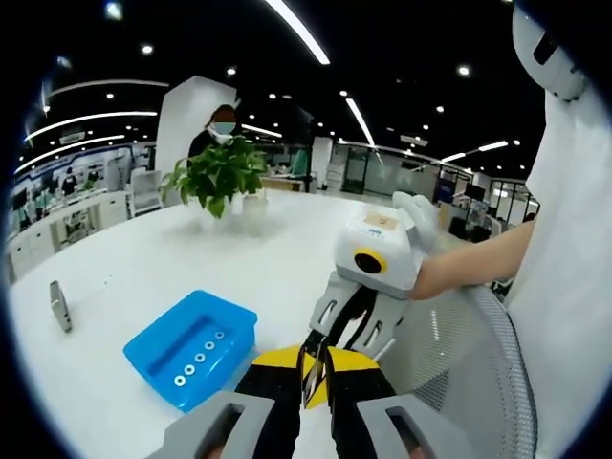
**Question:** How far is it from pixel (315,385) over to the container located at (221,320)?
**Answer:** 0.20 m

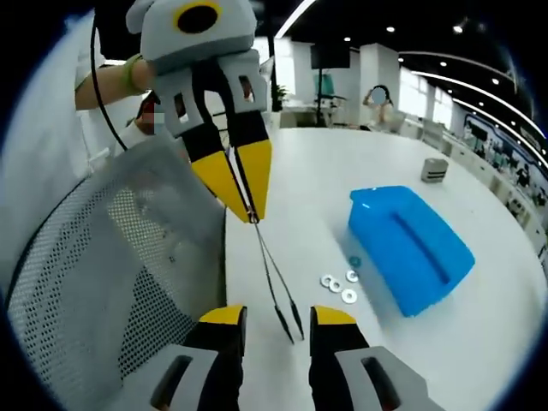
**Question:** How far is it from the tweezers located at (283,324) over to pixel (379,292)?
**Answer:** 0.11 m

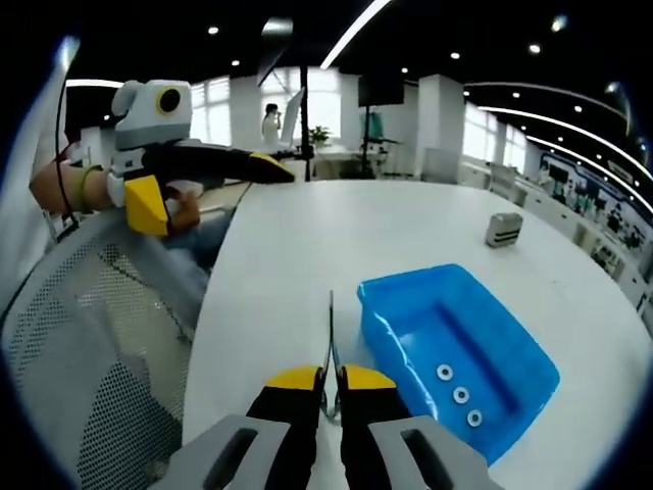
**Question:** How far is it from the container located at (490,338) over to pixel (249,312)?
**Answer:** 0.25 m

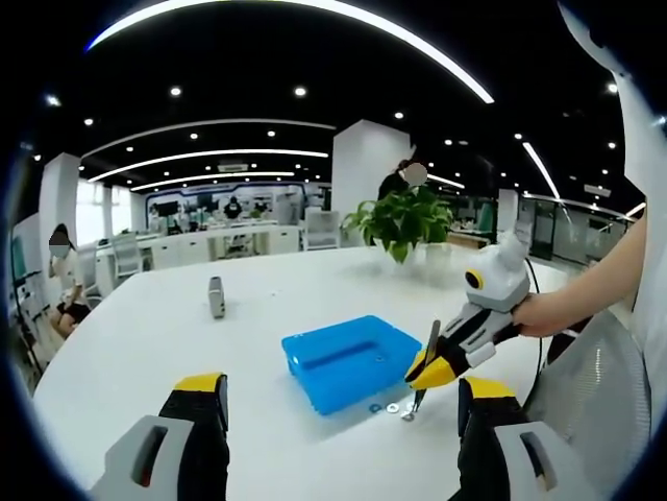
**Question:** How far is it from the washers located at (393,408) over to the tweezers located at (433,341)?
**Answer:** 0.10 m

